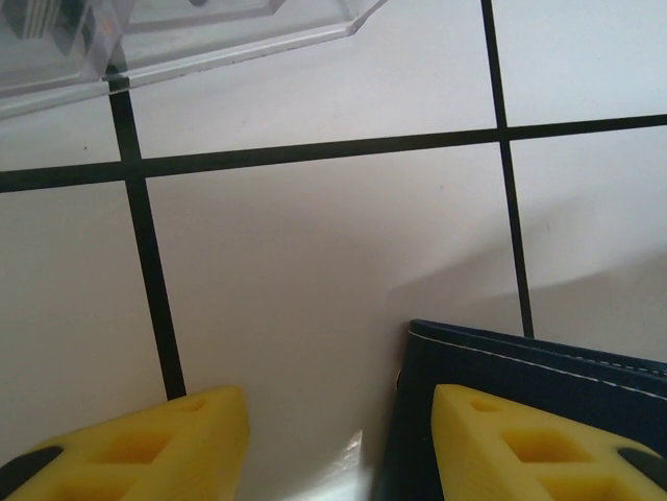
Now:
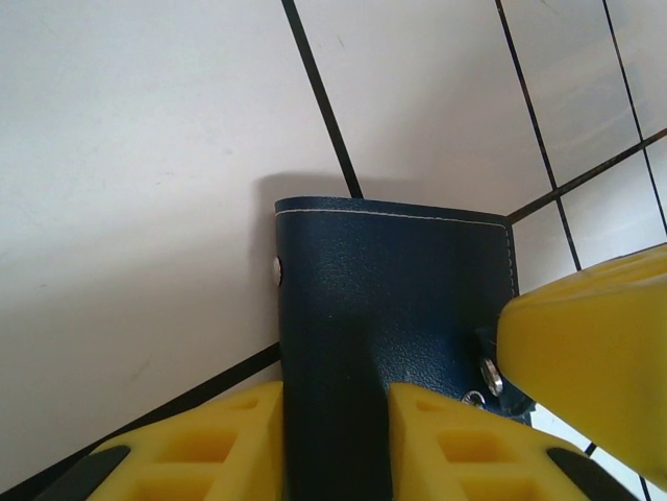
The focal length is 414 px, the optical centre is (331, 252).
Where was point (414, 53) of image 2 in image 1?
[604, 242]
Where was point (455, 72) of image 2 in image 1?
[640, 257]
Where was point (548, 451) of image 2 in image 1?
on the gripper
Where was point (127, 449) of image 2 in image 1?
on the gripper
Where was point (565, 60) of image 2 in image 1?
out of view
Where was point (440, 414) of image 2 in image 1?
on the gripper
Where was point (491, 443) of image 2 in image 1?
on the gripper
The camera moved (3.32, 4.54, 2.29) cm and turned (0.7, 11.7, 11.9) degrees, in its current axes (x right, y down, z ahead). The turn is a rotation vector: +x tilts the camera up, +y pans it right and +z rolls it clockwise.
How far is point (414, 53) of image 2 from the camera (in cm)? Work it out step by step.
Match in image 1: (604, 242)
Lens distortion: small
With the camera's turn undone = (604, 242) rotated by (-0.7, -11.7, -11.9) degrees = (490, 206)
Parallax in y = 206 - 53 = 153 px
Pixels from centre = 206 - 252 = -46 px
Depth = (focal length · move down - pixels from centre · move ahead) / parallax = (414 · 4.54 - (-46) · 2.29) / 153 = (1879.56 - (-105.34)) / 153 = 1984.9 / 153 = 13.0 cm
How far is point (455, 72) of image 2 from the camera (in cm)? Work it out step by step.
Match in image 1: (640, 257)
Lens distortion: small
With the camera's turn undone = (640, 257) rotated by (-0.7, -11.7, -11.9) degrees = (520, 213)
Parallax in y = 213 - 72 = 141 px
Pixels from centre = 213 - 252 = -39 px
Depth = (focal length · move down - pixels from centre · move ahead) / parallax = (414 · 4.54 - (-39) · 2.29) / 141 = (1879.56 - (-89.31)) / 141 = 1968.87 / 141 = 14.0 cm
